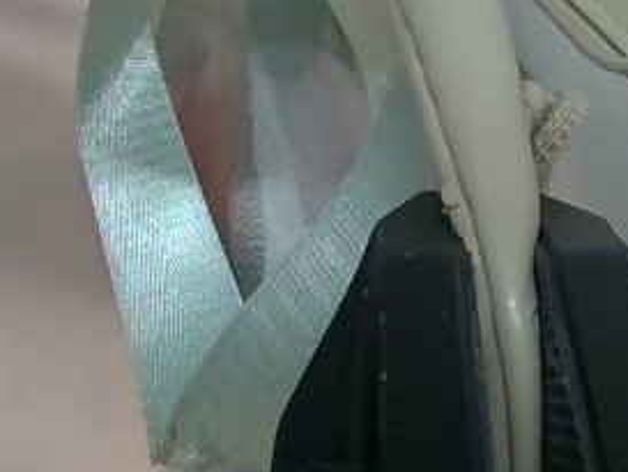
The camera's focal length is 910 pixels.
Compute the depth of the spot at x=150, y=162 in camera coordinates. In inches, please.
Maybe 7.4 in.
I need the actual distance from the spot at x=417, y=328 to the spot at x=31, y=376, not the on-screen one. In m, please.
About 0.186 m apart.
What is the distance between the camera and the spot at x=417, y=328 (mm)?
69 mm, roughly.
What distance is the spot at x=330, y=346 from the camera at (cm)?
Roughly 7.2 cm.
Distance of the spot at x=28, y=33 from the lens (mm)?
About 341 mm.
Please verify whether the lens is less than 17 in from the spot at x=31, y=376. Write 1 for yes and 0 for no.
1
